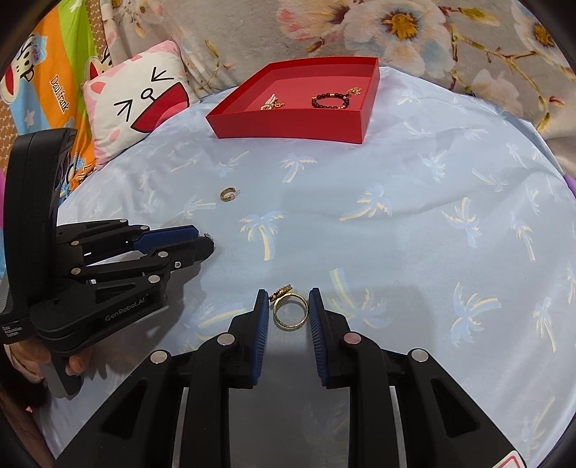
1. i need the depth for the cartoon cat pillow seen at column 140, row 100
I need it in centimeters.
42.4cm.
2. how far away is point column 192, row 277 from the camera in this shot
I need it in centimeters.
16.3cm.
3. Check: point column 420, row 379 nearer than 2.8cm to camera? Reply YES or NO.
NO.
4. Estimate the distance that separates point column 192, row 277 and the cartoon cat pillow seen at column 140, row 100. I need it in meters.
0.598m.
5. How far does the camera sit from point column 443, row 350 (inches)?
3.8in.
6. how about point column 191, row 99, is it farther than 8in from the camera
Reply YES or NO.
YES.
